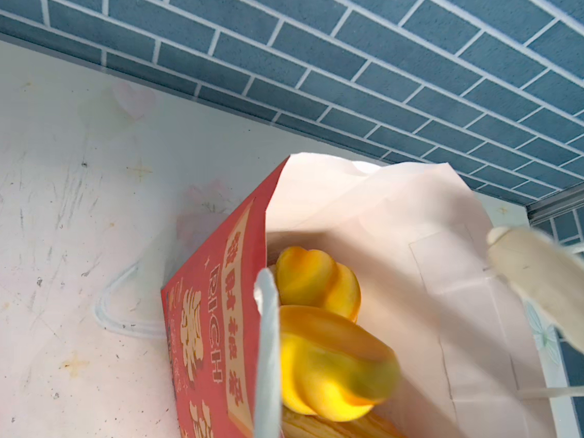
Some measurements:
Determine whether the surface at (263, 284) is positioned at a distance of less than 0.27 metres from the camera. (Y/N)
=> Y.
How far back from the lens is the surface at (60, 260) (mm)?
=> Roughly 329 millimetres from the viewpoint.
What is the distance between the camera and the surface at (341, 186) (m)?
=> 0.209 metres.
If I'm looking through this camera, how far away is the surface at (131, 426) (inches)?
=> That's 12.0 inches.
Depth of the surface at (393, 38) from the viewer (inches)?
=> The depth is 18.2 inches.
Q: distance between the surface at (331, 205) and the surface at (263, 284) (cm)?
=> About 12.0 centimetres.
